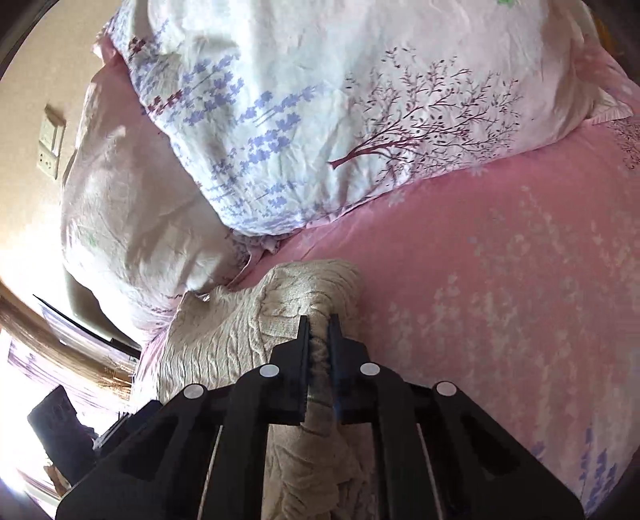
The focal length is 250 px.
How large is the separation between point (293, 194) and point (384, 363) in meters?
0.136

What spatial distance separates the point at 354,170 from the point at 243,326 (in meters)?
0.134

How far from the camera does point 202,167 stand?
181 mm

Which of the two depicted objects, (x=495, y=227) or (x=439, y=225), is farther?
(x=439, y=225)

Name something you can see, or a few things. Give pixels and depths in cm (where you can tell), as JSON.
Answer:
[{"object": "sweater", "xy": [240, 332], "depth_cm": 16.3}, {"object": "wall socket", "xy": [50, 140]}]

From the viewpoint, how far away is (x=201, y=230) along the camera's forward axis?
9.87 inches

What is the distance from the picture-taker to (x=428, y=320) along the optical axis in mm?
131

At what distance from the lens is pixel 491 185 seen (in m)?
0.140

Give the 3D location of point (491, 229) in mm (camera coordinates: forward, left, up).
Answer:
(128, -109, 20)

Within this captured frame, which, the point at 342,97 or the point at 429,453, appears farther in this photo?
the point at 342,97

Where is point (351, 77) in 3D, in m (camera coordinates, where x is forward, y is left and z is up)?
(0.110, -0.018, 0.102)

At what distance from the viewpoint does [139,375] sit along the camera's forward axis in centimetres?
46.8

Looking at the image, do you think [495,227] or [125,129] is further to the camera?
[125,129]

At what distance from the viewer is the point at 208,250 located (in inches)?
10.26

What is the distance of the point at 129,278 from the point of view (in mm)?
266

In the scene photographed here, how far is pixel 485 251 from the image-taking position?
0.126 meters

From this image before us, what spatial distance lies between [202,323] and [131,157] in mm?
201
